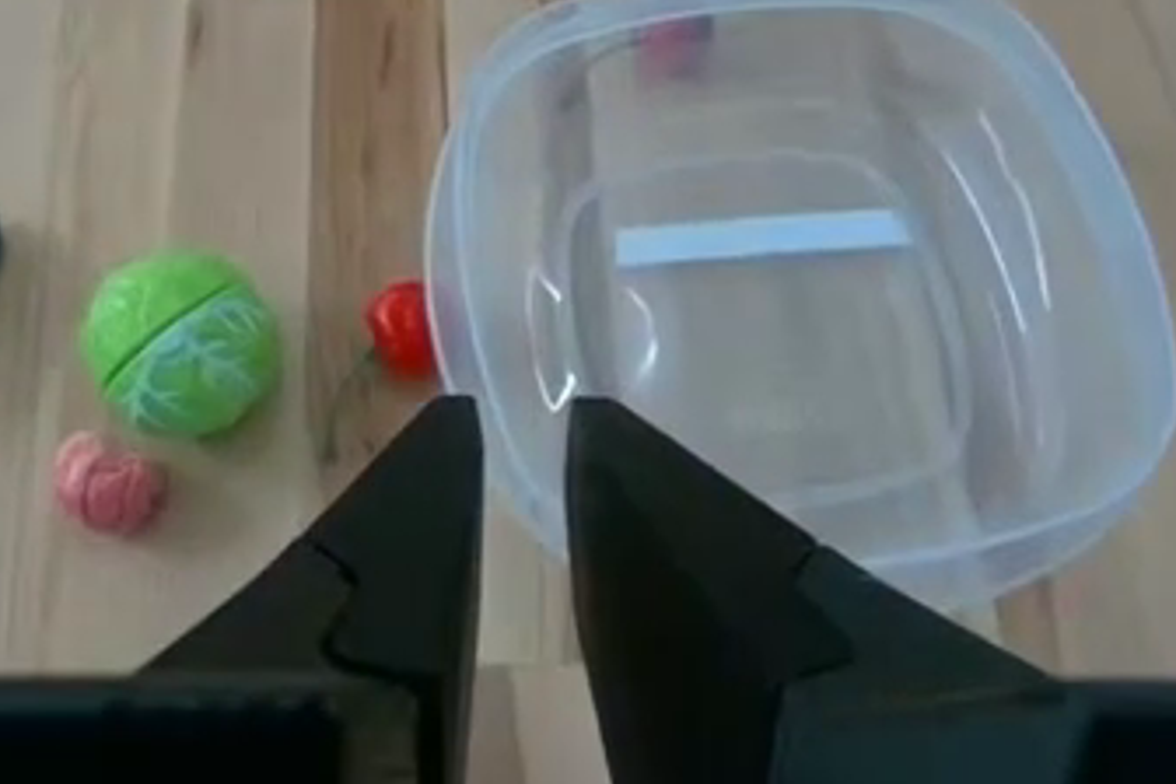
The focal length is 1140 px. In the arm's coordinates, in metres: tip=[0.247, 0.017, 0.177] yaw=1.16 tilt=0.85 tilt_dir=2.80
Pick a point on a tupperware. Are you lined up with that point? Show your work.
Tupperware: at (467, 320)
Spot straight below the gripper: (548, 709)
Gap right in the picture ≈ -0.018 m
Gap up in the picture ≈ 0.103 m
Picture right, in the arm's axes = (cos(yaw), sin(yaw)) = (cos(1.16), sin(1.16)) = (0.399, 0.917)
Picture up, in the arm's axes = (-sin(yaw), cos(yaw)) = (-0.917, 0.399)
Move = gap right × picture right + gap up × picture up = -0.018 × (0.399, 0.917) + 0.103 × (-0.917, 0.399) = (-0.102, 0.025) m
Target = tip + move = (0.247, 0.017) + (-0.102, 0.025) = (0.145, 0.042) m
Length of the move = √((-0.102)² + 0.025²) = 0.105 m
Lined up (within 0.02 m)? 0.105 ≥ 0.02, so no
